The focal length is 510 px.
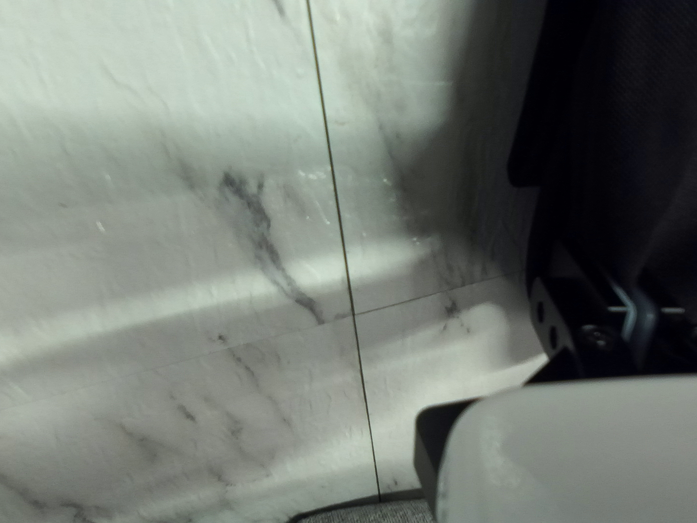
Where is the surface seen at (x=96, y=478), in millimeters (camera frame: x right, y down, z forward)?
(-103, 89, 215)

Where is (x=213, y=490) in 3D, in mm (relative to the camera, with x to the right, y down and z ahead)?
(-62, 106, 241)

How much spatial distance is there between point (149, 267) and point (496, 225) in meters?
0.121

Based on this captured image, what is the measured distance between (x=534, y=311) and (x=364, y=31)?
0.093 m

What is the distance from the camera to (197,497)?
0.241m

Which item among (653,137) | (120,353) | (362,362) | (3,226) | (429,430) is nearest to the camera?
(429,430)

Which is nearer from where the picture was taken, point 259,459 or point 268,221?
point 268,221

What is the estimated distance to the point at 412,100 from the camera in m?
0.151

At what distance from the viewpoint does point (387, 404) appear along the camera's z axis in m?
0.237

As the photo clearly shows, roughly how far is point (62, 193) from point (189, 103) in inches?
1.68

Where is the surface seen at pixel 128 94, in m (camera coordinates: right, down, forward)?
(-0.055, -0.042, 0.132)

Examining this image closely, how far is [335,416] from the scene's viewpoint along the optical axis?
23.2 cm

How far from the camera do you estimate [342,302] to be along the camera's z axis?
0.629 ft

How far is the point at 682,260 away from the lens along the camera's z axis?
176mm

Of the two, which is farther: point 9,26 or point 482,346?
point 482,346

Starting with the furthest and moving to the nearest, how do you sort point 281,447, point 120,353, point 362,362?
point 281,447 > point 362,362 > point 120,353

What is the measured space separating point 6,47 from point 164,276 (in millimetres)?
72

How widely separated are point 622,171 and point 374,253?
8.4 cm

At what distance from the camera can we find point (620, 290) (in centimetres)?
12.1

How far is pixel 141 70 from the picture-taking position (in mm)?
129

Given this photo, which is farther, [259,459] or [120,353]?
[259,459]

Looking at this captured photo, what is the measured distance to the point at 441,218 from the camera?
18.0cm

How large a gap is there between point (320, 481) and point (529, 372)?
120 millimetres
